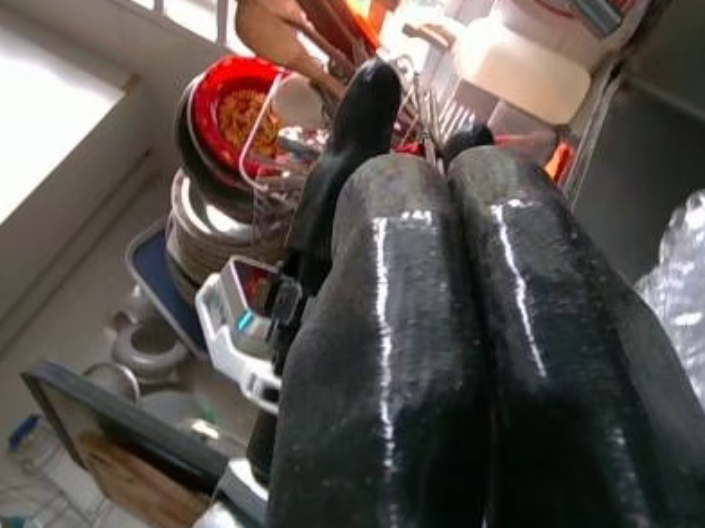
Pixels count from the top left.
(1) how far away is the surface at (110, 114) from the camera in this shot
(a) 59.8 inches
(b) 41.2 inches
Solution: b
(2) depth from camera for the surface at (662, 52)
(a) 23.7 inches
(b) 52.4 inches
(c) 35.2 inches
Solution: a
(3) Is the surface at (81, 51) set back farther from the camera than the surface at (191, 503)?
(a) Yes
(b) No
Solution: a
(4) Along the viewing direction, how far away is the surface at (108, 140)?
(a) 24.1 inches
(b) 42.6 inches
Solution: b
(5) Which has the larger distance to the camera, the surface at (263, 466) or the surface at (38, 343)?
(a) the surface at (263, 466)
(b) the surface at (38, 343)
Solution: b
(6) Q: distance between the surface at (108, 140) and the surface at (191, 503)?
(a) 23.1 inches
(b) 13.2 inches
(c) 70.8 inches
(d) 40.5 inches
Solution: a
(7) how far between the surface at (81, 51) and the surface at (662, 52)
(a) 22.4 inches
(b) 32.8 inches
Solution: b
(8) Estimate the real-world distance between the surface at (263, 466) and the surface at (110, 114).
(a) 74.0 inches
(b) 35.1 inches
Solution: b
